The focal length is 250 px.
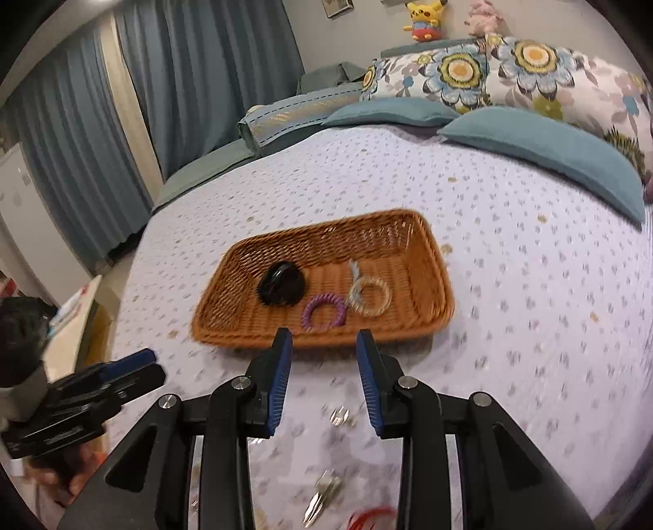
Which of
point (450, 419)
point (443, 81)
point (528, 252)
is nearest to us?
point (450, 419)

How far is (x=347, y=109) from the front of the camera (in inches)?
37.19

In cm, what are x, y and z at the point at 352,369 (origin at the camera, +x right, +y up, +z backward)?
(2.8, -10.1, -24.4)

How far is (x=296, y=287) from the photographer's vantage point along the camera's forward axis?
31.1 centimetres

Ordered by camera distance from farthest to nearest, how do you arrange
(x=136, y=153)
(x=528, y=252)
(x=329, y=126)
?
(x=136, y=153) → (x=329, y=126) → (x=528, y=252)

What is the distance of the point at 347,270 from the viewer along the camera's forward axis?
343 millimetres

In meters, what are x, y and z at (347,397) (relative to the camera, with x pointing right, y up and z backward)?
(0.022, -0.123, -0.221)

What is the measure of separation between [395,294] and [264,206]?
436mm

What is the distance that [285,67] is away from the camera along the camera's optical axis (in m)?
1.800

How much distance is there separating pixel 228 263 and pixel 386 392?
12.93 inches

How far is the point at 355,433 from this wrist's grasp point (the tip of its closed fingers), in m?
0.128

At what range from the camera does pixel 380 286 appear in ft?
0.956

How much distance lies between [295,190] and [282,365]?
0.595m

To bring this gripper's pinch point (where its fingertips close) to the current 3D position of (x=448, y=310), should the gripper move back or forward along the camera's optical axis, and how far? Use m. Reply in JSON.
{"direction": "forward", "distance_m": 0.064}

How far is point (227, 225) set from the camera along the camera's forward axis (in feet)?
1.920

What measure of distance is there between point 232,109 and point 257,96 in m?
0.270

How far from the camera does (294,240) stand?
36.5cm

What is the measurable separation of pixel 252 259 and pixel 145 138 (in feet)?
6.865

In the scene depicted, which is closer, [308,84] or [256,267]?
[256,267]

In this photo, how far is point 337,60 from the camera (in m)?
1.449

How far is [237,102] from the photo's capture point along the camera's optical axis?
1842mm

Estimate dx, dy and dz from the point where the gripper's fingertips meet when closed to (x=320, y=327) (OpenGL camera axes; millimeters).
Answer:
(-7, -27, -150)

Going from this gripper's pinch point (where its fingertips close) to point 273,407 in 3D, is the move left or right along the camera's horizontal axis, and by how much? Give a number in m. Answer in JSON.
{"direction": "left", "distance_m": 0.018}

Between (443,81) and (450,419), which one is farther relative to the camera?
(443,81)

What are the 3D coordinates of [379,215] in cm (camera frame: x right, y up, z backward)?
(7.3, 7.6, -33.0)

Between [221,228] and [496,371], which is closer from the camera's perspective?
[496,371]

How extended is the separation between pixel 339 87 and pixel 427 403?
152.4 centimetres
